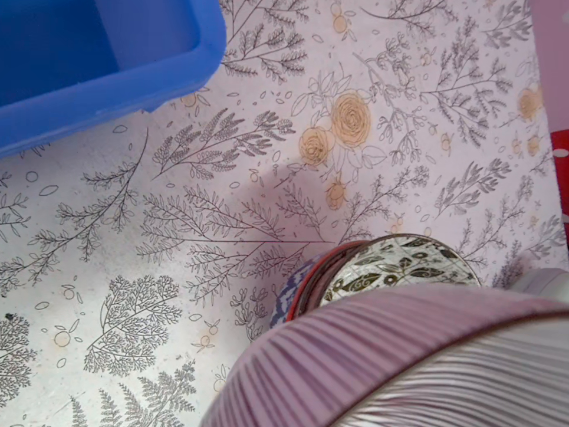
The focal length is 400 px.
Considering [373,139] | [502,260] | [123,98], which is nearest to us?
[123,98]

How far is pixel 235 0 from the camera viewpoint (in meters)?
0.286

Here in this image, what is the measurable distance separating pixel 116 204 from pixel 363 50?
0.228 meters

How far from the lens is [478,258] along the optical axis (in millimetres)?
431

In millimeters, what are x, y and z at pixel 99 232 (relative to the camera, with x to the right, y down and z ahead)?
(-113, 10, 224)

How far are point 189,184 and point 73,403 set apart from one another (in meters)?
0.150

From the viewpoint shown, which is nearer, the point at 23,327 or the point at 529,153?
the point at 23,327

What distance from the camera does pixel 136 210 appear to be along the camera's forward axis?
23.8 cm

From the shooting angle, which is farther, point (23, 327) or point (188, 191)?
point (188, 191)

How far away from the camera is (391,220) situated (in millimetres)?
368

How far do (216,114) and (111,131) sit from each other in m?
0.073

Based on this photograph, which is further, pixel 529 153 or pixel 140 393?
pixel 529 153

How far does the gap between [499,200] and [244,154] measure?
282mm

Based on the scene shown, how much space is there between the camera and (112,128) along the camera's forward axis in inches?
9.14

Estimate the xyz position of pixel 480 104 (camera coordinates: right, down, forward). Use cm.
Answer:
(16.8, -8.8, 43.3)

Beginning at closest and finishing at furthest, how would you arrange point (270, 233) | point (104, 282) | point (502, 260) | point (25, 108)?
1. point (25, 108)
2. point (104, 282)
3. point (270, 233)
4. point (502, 260)

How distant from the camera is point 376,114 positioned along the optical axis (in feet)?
1.179

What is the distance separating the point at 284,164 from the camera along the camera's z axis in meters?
0.306

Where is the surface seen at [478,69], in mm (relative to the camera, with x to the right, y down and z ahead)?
(164, -116, 432)

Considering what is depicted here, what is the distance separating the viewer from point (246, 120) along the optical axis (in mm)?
288

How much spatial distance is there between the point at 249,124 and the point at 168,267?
110mm

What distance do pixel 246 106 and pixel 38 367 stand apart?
210mm

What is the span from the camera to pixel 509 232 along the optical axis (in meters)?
0.460
